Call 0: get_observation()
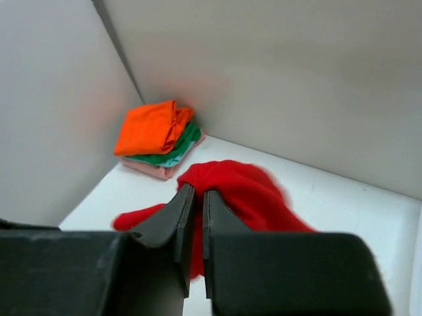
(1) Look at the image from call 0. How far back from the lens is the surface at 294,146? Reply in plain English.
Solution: It's about 74.3 centimetres away.
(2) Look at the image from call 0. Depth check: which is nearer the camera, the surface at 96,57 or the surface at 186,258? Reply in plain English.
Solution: The surface at 186,258, I think.
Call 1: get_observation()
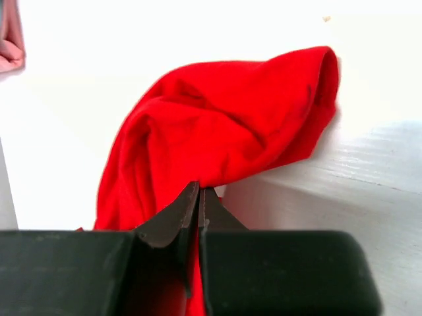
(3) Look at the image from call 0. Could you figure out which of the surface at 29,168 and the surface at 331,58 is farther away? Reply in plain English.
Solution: I'd go with the surface at 29,168.
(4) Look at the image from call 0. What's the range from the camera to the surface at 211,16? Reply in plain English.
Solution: Roughly 56.8 centimetres from the viewpoint.
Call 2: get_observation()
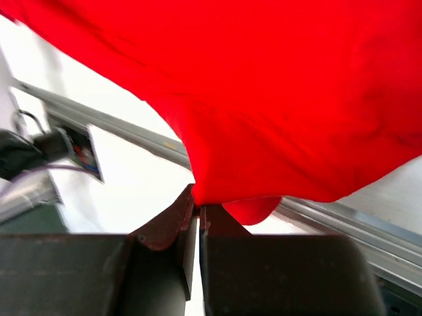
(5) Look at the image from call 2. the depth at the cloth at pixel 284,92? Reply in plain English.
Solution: Looks like 18.6 centimetres.
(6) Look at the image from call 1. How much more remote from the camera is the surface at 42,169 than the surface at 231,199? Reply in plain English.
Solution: It's 27.2 centimetres deeper.
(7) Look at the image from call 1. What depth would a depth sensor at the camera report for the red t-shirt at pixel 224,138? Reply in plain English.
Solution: The depth is 16.9 centimetres.
